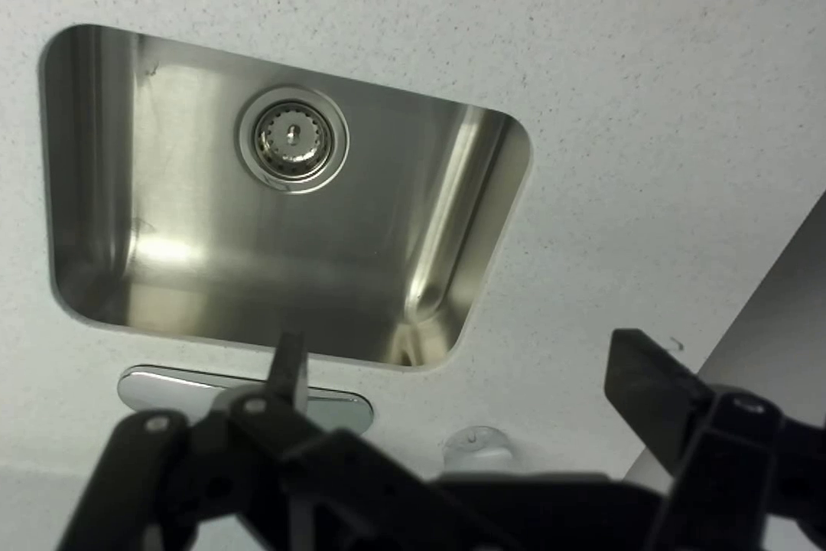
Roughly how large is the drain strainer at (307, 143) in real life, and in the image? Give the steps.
Real size ≈ 11.6 cm
Opposite edges: (240, 126), (346, 153)
Apparent size = √((346 − 240)² + (153 − 126)²) = 109 px
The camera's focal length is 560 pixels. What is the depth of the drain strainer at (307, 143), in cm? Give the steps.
Depth = focal length × real size ÷ apparent size = 560 × 11.6 ÷ 109 = 59.6 cm
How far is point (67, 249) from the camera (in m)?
0.54
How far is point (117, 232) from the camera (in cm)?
61.6
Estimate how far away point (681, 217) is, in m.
0.48
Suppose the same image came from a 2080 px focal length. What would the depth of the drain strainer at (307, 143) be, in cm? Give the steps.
Depth = focal length × real size ÷ apparent size = 2080 × 11.6 ÷ 109 = 221.4 cm
